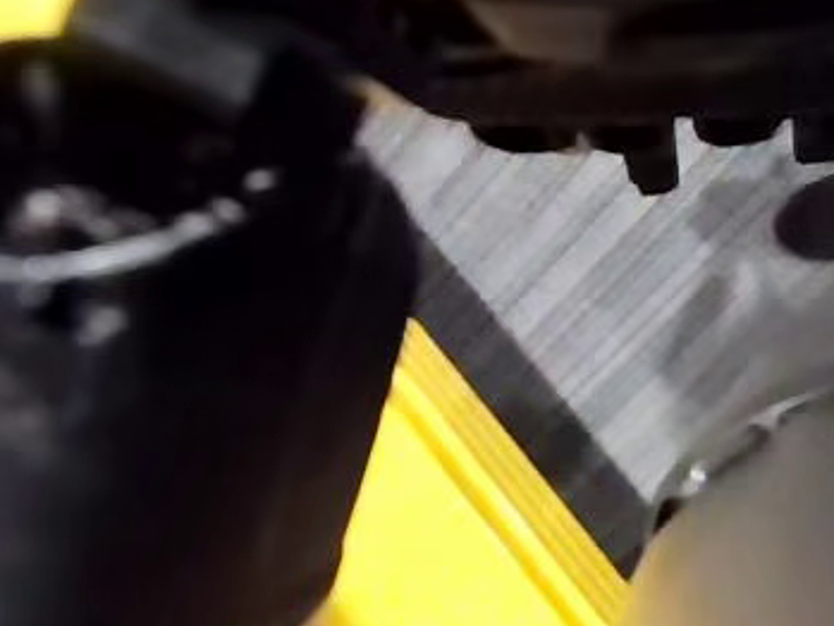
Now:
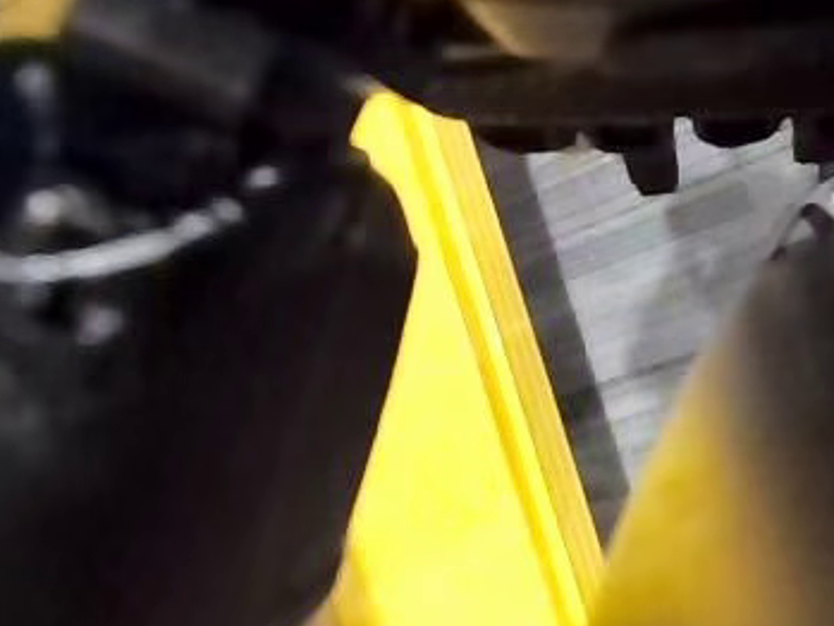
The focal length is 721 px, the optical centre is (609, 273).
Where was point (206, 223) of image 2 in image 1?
on the gripper
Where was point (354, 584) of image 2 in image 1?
out of view
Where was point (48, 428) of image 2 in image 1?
on the gripper
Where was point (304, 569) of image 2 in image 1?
on the gripper
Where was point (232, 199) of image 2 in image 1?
on the gripper
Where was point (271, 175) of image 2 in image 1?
on the gripper
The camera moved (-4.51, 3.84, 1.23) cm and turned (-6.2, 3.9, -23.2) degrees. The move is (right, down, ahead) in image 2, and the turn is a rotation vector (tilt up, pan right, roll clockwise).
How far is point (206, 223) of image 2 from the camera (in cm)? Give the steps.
Match in image 1: it moves with the camera, so can't triangulate
Estimated depth ≈ 4.8 cm
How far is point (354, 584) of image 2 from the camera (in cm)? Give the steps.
Match in image 1: out of view, so can't triangulate
Estimated depth ≈ 55.9 cm
